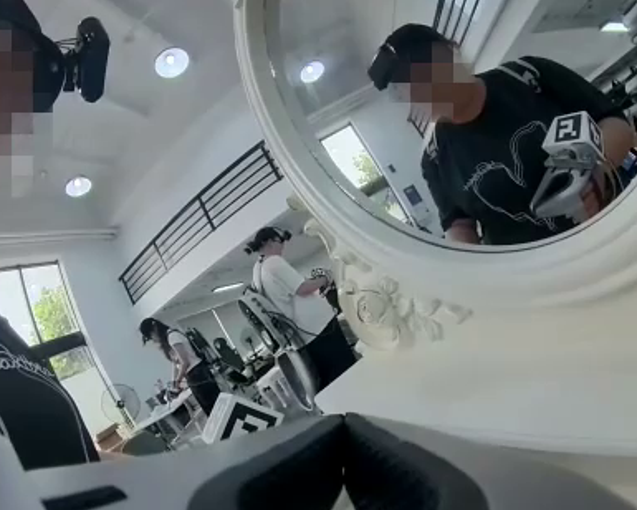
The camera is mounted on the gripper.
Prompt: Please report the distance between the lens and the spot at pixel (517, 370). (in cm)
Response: 17.4 cm.

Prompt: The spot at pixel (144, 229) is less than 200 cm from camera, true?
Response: No.

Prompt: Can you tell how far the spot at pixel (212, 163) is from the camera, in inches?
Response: 171.8 in.

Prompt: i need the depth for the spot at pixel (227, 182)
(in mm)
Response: 4311 mm.

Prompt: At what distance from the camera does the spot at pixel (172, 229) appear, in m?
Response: 4.651 m.

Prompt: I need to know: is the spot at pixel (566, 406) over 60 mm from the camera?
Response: Yes.

